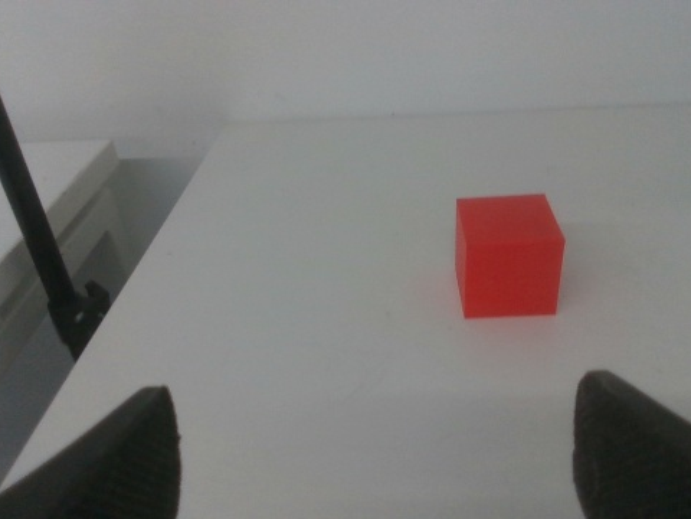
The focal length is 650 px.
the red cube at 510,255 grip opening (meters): 0.055
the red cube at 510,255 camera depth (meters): 0.339
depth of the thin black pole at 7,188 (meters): 0.431
